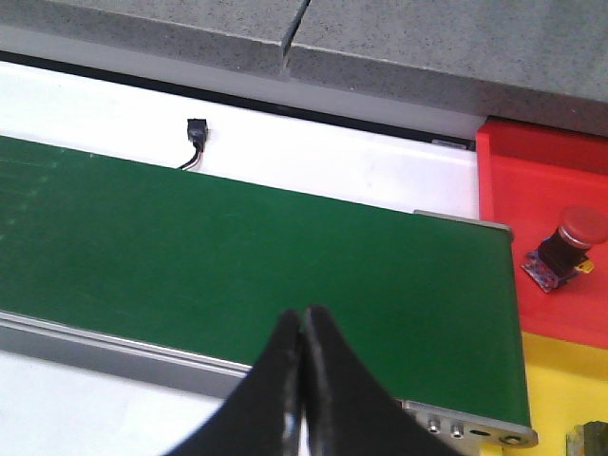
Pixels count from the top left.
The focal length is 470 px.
Distance from the claw tips to the belt seen at column 238, row 257 is estimated at 8.8 inches.
In the gripper's forward direction, the gap from the tips to the yellow tray seen at column 560, row 389 measures 7.6 inches.
To be in line with the red button seen at column 578, row 229, the fingertips should slide 8.2 inches right.
With respect to the fingers, the yellow tray seen at column 560, row 389 is located on the right.
The approach-axis offset between the TCP and the red button seen at column 578, row 229 is 9.5 inches.
